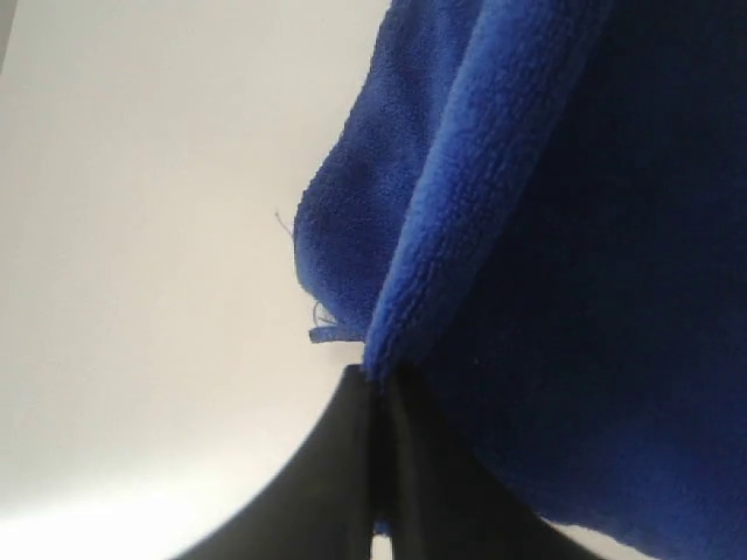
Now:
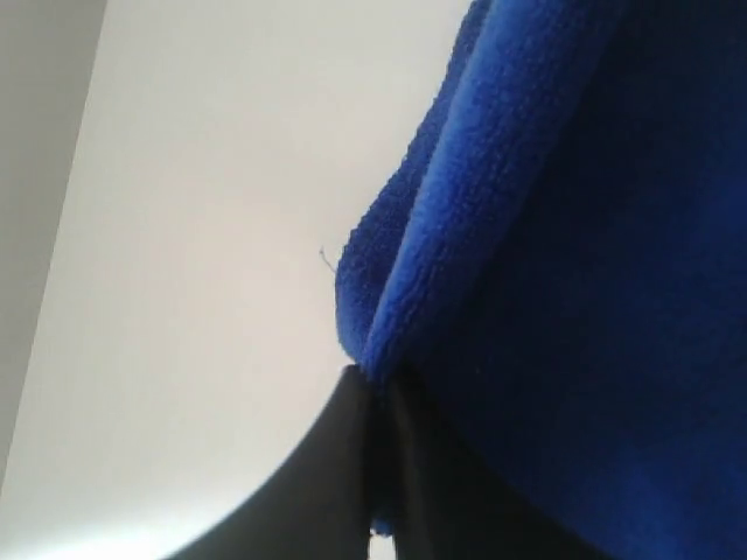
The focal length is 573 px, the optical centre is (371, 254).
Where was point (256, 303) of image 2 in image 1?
[176, 236]
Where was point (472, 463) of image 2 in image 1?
on the gripper
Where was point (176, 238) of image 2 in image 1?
[99, 188]
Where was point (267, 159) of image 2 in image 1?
[182, 115]
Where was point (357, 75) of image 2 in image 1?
[256, 46]
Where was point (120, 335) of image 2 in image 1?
[46, 279]
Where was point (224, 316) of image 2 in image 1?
[147, 250]
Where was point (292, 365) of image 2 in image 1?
[208, 282]
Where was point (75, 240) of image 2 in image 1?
out of view
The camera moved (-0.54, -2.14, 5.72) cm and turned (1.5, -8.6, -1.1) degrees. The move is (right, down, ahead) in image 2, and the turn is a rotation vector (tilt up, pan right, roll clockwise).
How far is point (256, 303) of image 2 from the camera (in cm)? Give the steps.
In image 1: (176, 236)
Lens distortion: small
With the camera's turn undone = (176, 236) rotated by (-1.5, 8.6, 1.1) degrees = (268, 249)
Shift in y = 249 − 303 = -54 px
Pixels from centre = 249 − 254 = -5 px
Depth = (focal length × move down − pixels from centre × move ahead) ÷ shift = (573 × (-2.14) − (-5) × 5.72) ÷ (-54) = (-1226.22 − (-28.6)) ÷ (-54) = -1197.62 ÷ (-54) = 22.2 cm
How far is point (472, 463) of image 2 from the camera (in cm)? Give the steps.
In image 1: it moves with the camera, so can't triangulate
Depth by eye ≈ 8.0 cm
